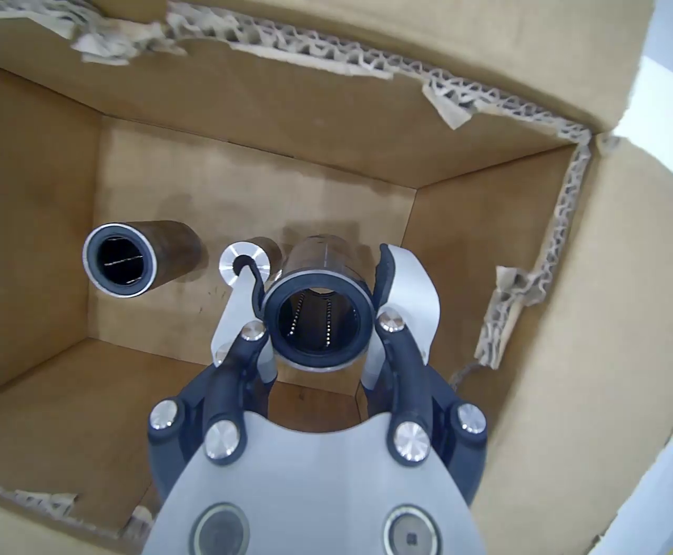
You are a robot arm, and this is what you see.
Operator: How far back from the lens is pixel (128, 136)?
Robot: ~21 centimeters
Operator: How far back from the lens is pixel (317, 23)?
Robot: ~6 centimeters
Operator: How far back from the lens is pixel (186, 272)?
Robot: ~22 centimeters
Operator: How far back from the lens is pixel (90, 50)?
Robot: ~8 centimeters
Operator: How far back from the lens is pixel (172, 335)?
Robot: ~25 centimeters
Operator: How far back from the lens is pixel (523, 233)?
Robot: ~10 centimeters
